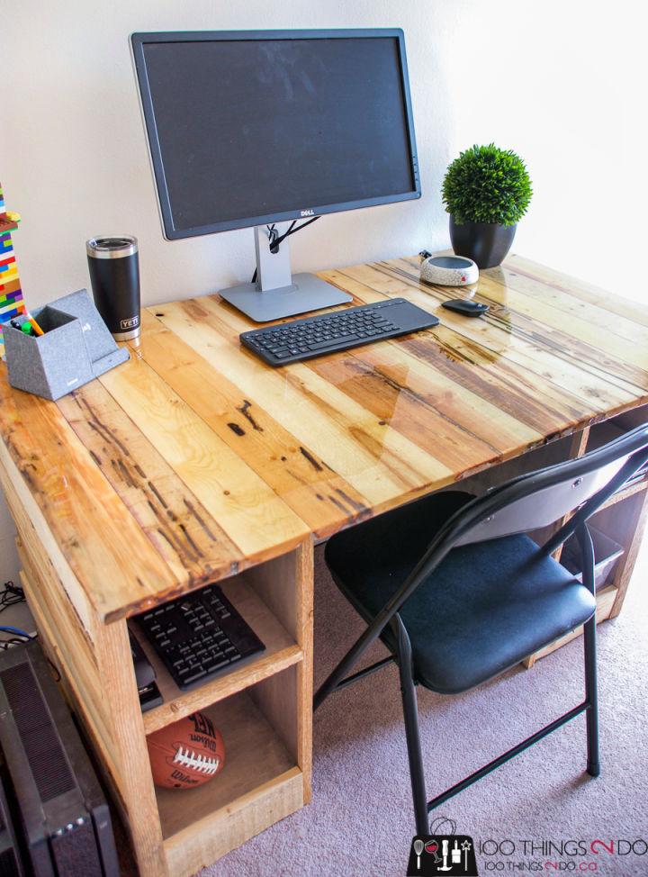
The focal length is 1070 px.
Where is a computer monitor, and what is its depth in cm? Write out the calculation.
Location: (274, 140)
Endpoints: (147, 134), (414, 145)
Apparent size = √((414 − 147)² + (145 − 134)²) = 267 px
Real size ≈ 45.8 cm
Distance = focal length × real size / apparent size = 1070 × 45.8 / 267 = 183.5 cm
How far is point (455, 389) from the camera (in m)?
1.743
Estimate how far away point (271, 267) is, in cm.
198.0
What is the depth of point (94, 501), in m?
1.480
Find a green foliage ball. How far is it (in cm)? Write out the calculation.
Location: (487, 186)
Endpoints: (443, 188), (530, 185)
Apparent size = √((530 − 443)² + (188 − 185)²) = 87 px
Real size ≈ 17.0 cm
Distance = focal length × real size / apparent size = 1070 × 17.0 / 87 = 209.1 cm
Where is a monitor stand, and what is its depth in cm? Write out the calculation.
Location: (280, 285)
Endpoints: (220, 290), (351, 301)
Apparent size = √((351 − 220)² + (301 − 290)²) = 131 px
Real size ≈ 24.3 cm
Distance = focal length × real size / apparent size = 1070 × 24.3 / 131 = 198.5 cm
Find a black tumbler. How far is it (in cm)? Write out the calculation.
Location: (116, 283)
Endpoints: (108, 237), (125, 340)
Apparent size = √((125 − 108)² + (340 − 237)²) = 104 px
Real size ≈ 17.4 cm
Distance = focal length × real size / apparent size = 1070 × 17.4 / 104 = 179.0 cm
